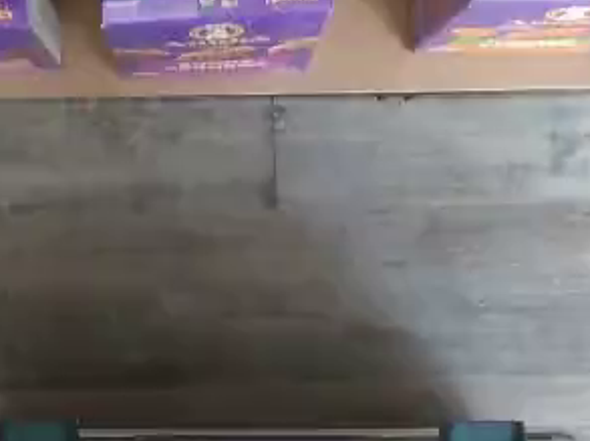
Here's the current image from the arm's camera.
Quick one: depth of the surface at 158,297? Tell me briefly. That's 1.00 m.
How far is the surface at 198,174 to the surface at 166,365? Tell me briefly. Estimated: 0.16 m.
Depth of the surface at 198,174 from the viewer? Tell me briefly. Looks like 1.00 m.
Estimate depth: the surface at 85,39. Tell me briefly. Roughly 0.93 m.
